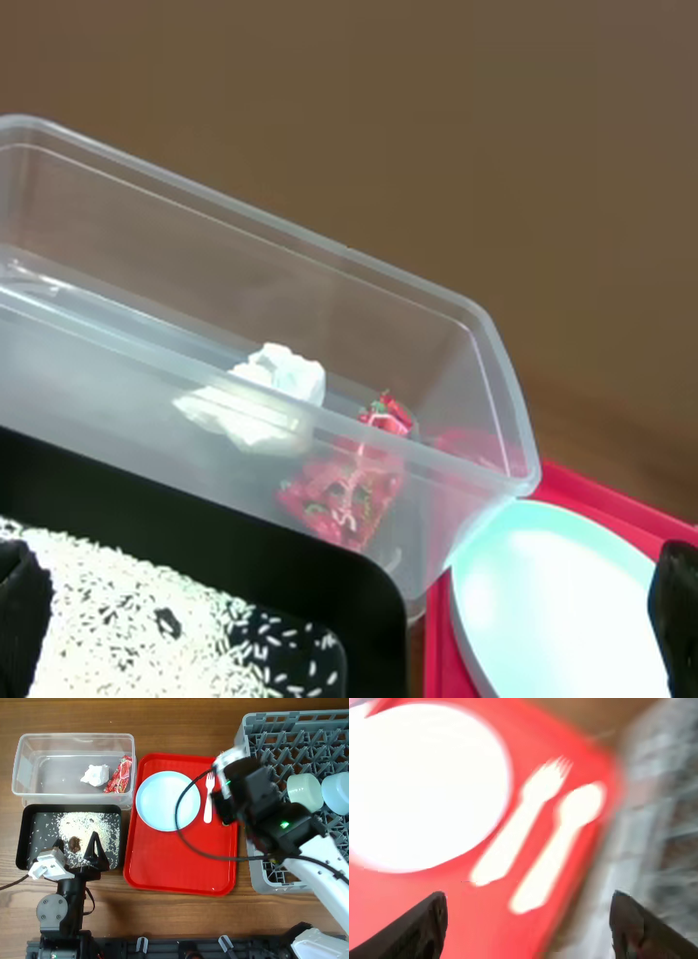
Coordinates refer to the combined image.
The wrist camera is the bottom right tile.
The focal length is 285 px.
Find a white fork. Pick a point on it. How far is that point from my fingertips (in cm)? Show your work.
Where the fingertips would meet: at (528, 905), depth ≈ 9.5 cm
White fork: at (519, 828), depth ≈ 32.5 cm
Ahead = object depth - fingertip depth = 32.5 - 9.5 = 23.0 cm
Right of the fingertips ≈ -1.1 cm
Down from the fingertips ≈ -0.3 cm
Total distance = sqrt(ahead^2 + right^2 + down^2) = sqrt(23.0^2 + (-1.1)^2 + (-0.3)^2) = 23.0 cm
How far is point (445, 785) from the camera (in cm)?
33.2
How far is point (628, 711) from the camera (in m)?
0.410
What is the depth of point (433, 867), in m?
0.305
